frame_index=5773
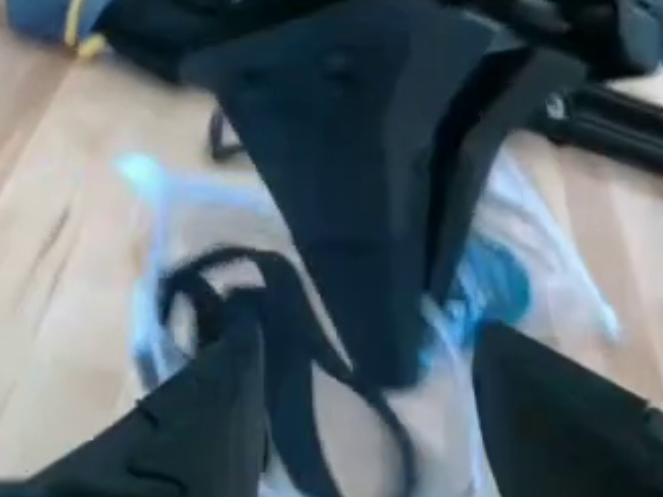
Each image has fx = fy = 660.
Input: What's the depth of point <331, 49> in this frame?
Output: About 120 millimeters
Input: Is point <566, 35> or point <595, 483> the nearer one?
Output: Point <595, 483>
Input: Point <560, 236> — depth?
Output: About 457 millimeters
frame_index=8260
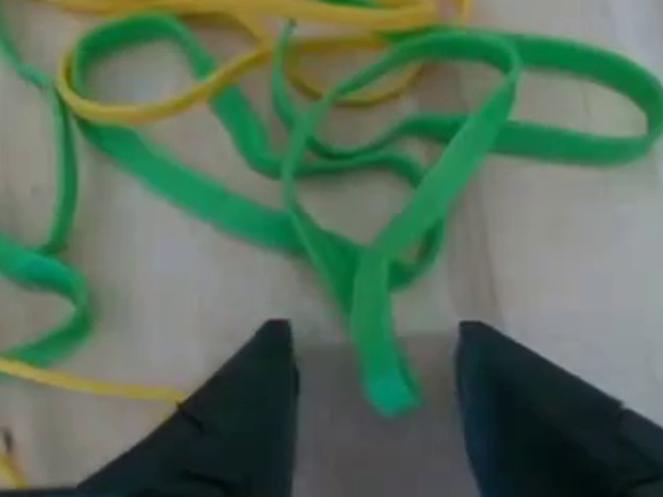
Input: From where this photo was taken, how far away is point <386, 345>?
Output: About 107 millimeters
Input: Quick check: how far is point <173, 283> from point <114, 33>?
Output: About 48 millimeters
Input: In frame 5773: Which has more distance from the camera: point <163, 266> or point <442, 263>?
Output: Point <163, 266>
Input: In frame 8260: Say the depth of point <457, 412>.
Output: About 111 millimeters
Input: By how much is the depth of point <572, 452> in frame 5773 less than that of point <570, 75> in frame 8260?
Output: 53 millimeters
